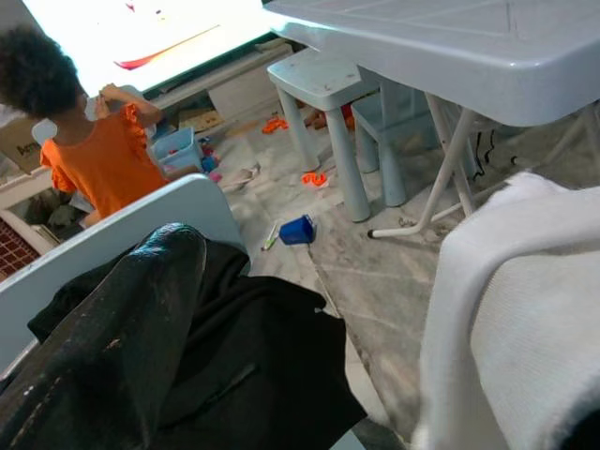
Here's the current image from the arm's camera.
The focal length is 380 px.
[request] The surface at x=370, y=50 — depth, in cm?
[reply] 41.1 centimetres
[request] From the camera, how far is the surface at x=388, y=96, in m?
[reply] 1.050 metres
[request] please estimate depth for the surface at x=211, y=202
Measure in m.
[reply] 0.506 metres
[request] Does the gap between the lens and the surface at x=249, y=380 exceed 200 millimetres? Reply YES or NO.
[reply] YES
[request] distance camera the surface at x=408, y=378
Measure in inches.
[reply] 33.4 inches
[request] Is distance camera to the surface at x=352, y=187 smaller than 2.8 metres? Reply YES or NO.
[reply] YES
